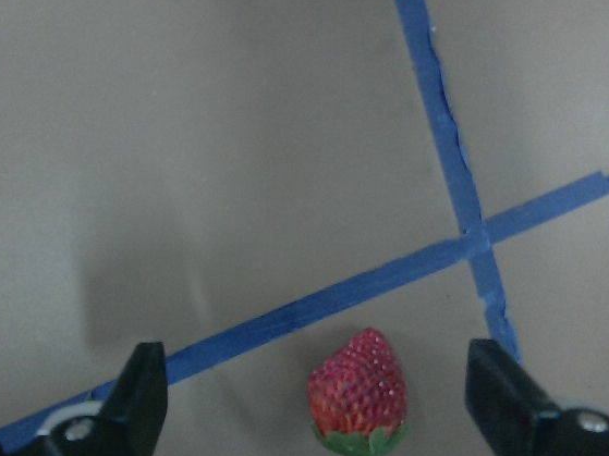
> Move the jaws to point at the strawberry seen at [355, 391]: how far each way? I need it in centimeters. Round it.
right by 1 cm / down by 1 cm
